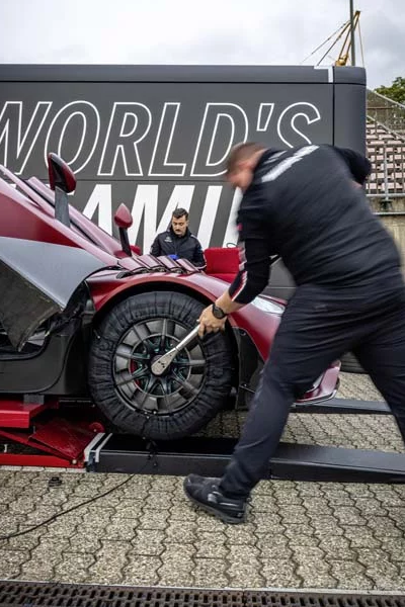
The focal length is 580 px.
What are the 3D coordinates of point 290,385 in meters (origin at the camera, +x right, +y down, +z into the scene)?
(0.34, 0.31, 2.26)

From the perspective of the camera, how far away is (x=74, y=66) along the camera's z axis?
590cm

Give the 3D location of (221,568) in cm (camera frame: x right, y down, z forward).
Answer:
(6, 90, 204)

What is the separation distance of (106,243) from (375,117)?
11.3 meters

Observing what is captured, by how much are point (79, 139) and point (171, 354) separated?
3862 mm

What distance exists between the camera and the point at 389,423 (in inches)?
164

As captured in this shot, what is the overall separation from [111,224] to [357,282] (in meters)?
4.06

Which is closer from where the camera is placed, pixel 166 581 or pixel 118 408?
pixel 166 581

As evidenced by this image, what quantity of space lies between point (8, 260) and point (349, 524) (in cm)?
184

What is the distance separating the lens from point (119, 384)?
2.79m

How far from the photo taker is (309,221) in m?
2.20

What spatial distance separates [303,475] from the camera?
2779 mm

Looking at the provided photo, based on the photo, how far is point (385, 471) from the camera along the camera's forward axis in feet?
8.97

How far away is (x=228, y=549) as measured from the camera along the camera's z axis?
218cm

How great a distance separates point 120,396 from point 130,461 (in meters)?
0.33

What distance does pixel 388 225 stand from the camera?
9.56 m

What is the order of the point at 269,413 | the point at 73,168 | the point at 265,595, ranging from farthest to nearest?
the point at 73,168
the point at 269,413
the point at 265,595

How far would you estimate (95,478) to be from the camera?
2.90 meters

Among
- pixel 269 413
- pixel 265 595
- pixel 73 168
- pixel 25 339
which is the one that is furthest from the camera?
pixel 73 168

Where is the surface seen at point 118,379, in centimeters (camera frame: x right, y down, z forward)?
(-40, 36, 279)

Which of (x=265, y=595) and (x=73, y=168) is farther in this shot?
(x=73, y=168)

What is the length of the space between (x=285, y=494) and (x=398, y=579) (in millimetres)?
814

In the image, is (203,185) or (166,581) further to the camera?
(203,185)
